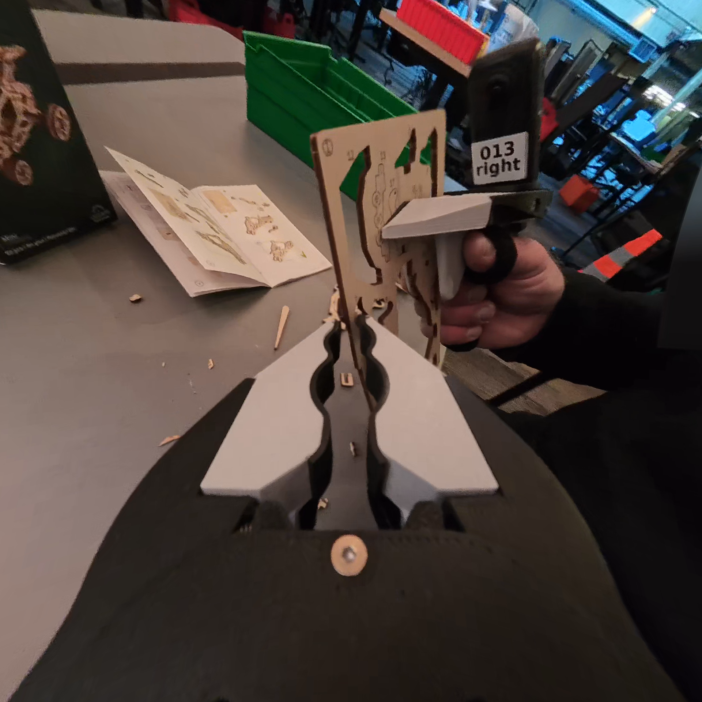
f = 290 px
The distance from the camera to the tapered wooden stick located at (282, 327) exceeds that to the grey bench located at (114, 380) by 75 mm.
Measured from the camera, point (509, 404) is 1370 mm away.
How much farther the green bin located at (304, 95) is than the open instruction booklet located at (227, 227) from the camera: 84 mm.
